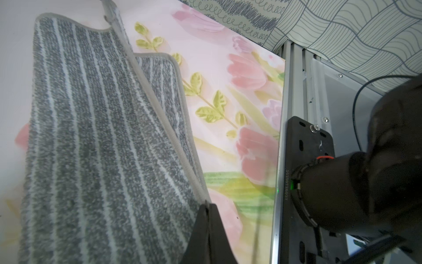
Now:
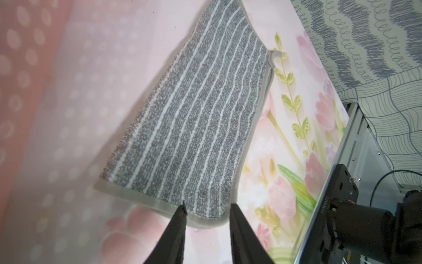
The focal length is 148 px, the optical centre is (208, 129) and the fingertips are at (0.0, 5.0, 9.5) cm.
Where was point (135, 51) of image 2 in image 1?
out of view
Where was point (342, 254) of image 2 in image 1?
[337, 242]
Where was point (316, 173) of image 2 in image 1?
[260, 149]
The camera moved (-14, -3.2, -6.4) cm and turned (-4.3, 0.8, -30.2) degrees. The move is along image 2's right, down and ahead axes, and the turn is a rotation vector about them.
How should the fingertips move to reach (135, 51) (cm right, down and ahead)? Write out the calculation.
Same point in image 1: out of view, so can't triangulate
Estimated depth ~ 14.5 cm
Right of the camera ~ -7.2 cm
Down from the camera ~ -7.1 cm
Offset = (right, down, depth) - fingertips = (-7.2, -7.1, 14.5) - (0.0, 5.0, 9.5) = (-7.2, -12.1, 5.0) cm
Is that point where the fingertips would close? no
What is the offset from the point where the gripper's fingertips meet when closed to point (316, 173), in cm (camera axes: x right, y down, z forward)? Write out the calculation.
Same point in image 1: (260, 149)
Lens distortion: small
With the camera's turn undone = (260, 149) rotated by (4.3, -0.8, 30.2) degrees = (243, 161)
Shift in x = 243 - 316 = -73 px
Pixels from centre = 243 - 208 = 35 px
Depth = (focal length * move right - pixels from centre * move ahead) / shift = (148 * (-14) - 35 * (-6.4)) / (-73) = (-2072 - (-224)) / (-73) = -1848 / (-73) = 25.3 cm
Right of the camera ~ 18.5 cm
Down from the camera ~ 7.2 cm
Offset = (right, down, depth) - fingertips = (18.5, 7.2, 25.3) - (0.0, 5.0, 9.5) = (18.5, 2.2, 15.8) cm
Is that point where the fingertips would close? no
